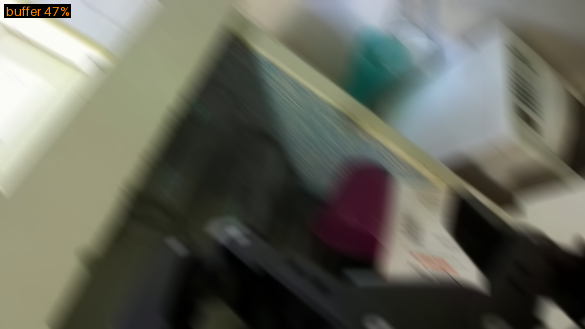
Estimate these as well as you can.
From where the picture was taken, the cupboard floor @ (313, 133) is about 356 millimetres away.
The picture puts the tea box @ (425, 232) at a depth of 372 millimetres.
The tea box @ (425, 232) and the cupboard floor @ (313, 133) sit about 166 millimetres from each other.
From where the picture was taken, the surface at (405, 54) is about 532 millimetres away.
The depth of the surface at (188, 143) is 321 millimetres.
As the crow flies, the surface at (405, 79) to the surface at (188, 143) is 538 millimetres.
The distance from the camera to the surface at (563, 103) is 488 millimetres.
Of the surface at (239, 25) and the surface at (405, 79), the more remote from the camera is the surface at (405, 79).
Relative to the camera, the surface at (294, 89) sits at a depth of 309 millimetres.
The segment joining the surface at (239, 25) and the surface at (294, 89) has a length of 72 millimetres.
